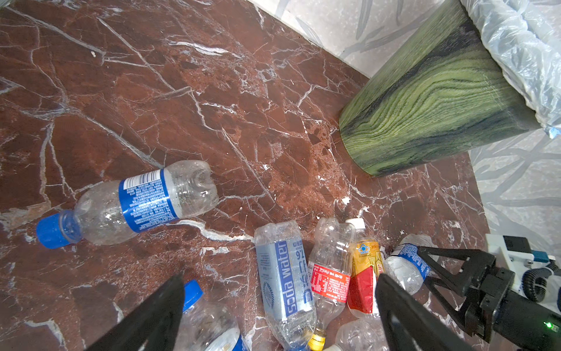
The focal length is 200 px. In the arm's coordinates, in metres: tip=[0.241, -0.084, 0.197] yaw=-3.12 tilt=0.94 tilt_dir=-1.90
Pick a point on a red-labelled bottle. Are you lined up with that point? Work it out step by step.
Red-labelled bottle: at (329, 273)
Spot straight below the gripper: (212, 273)
Gap right in the image ≈ 0.141 m
Gap up in the image ≈ -0.002 m
Image right, in the arm's axes = (cos(yaw), sin(yaw)) = (cos(-3.12), sin(-3.12)) = (-1.000, -0.022)
Image up, in the arm's axes = (-sin(yaw), cos(yaw)) = (0.022, -1.000)
Move = gap right * image right + gap up * image up = 0.141 * (-1.000, -0.022) + (-0.002) * (0.022, -1.000) = (-0.141, -0.001) m
Target = tip + move = (0.241, -0.084) + (-0.141, -0.001) = (0.100, -0.085) m
Distance to move = sqrt((-0.141)^2 + (-0.001)^2) = 0.141 m
Lined up (within 0.02 m)? 0.141 >= 0.02, so no
